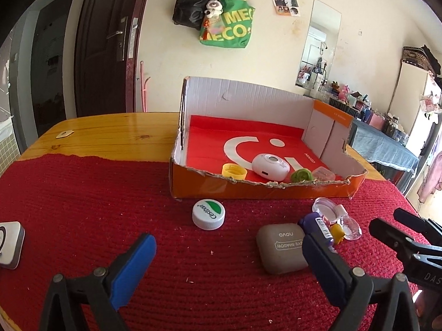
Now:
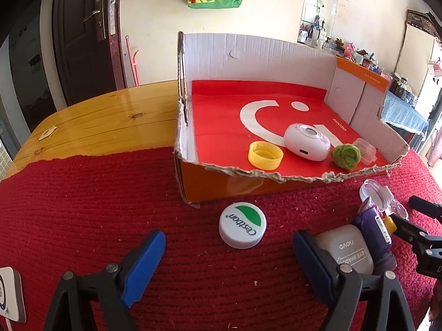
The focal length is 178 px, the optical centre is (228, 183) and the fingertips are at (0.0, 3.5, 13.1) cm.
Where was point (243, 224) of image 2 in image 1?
[208, 211]
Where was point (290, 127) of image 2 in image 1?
[258, 155]
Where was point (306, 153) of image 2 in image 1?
[266, 174]
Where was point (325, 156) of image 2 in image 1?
[283, 177]
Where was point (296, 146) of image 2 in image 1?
[259, 168]
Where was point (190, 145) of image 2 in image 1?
[182, 161]
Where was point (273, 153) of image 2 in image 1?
[239, 171]
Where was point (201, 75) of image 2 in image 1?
[198, 112]
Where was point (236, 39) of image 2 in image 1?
[229, 84]
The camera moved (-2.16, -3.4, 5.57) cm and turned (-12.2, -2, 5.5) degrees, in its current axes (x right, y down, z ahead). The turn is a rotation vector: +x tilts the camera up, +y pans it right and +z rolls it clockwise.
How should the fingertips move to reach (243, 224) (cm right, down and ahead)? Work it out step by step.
Same point in image 1: (208, 211)
Lens distortion: small
Corrected for the turn = (208, 211) rotated by (12.2, 2, -5.5) degrees = (215, 174)
Disparity in y = 174 - 224 = -50 px
Pixels from centre = 174 - 183 = -9 px
Depth = (focal length · move down - pixels from centre · move ahead) / disparity = (178 · (-3.4) - (-9) · 5.57) / (-50) = (-605.2 - (-50.13)) / (-50) = -555.07 / (-50) = 11.1 cm
Right of the camera = (x - centre x) · depth / focal length = (243 - 228) · 11.1 / 178 = 0.9 cm
Down from the camera = (y - centre y) · depth / focal length = (224 - 183) · 11.1 / 178 = 2.6 cm
From the fingertips = (right, down, depth) - fingertips = (0.9, 2.6, 11.1) - (0.0, 3.5, 13.1) = (0.9, -0.9, -2.0) cm
Between the fingers? maybe
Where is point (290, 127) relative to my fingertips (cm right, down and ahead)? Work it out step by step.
Same point in image 1: (258, 155)
Lens distortion: too large to triangulate
Depth ≈ 17.3 cm
Right of the camera ≈ 6.5 cm
Down from the camera ≈ -6.0 cm
From the fingertips = (right, down, depth) - fingertips = (6.5, -6.0, 17.3) - (0.0, 3.5, 13.1) = (6.5, -9.5, 4.2) cm
Between the fingers? no
